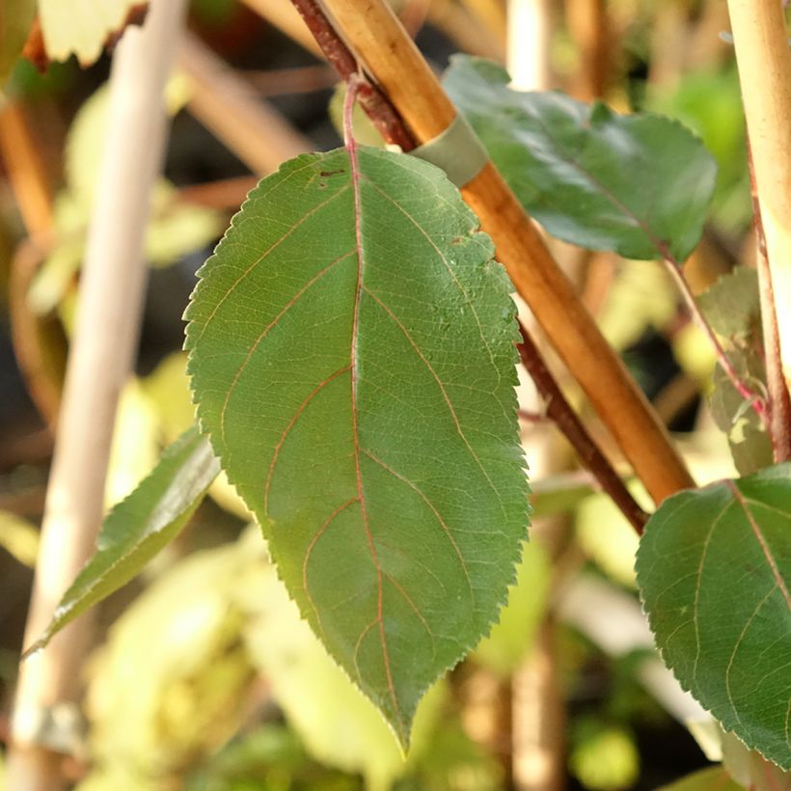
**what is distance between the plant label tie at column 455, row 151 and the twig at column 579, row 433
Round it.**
0.05 m.

